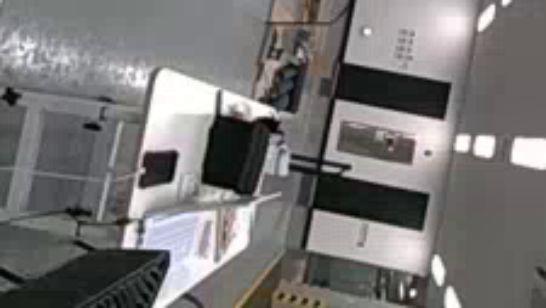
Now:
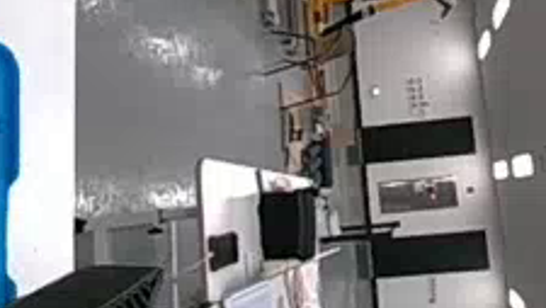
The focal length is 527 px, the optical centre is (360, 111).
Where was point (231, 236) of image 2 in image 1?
[171, 154]
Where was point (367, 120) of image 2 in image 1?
[350, 57]
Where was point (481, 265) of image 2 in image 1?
[416, 225]
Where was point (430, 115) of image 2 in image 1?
[412, 70]
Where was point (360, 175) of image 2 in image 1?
[327, 108]
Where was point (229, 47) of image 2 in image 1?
out of view
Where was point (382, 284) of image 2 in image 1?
[317, 216]
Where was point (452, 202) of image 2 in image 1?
[407, 160]
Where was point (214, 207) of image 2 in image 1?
[161, 121]
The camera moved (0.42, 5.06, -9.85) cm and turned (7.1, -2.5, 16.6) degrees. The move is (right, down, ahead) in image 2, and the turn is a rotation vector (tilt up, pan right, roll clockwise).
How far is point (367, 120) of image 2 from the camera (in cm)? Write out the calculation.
Match in image 1: (350, 57)
Lens distortion: small
With the camera's turn undone = (350, 57) rotated by (-7.1, 2.5, -16.6) degrees = (367, 123)
Shift in y = 123 − 120 = 3 px, too small to triangulate
Depth by eye ≈ 845.9 cm
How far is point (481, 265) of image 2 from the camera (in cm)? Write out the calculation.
Match in image 1: (416, 225)
Lens distortion: small
With the camera's turn undone = (416, 225) rotated by (-7.1, 2.5, -16.6) degrees = (483, 270)
Shift in y = 270 − 265 = 5 px, too small to triangulate
Depth by eye ≈ 844.8 cm
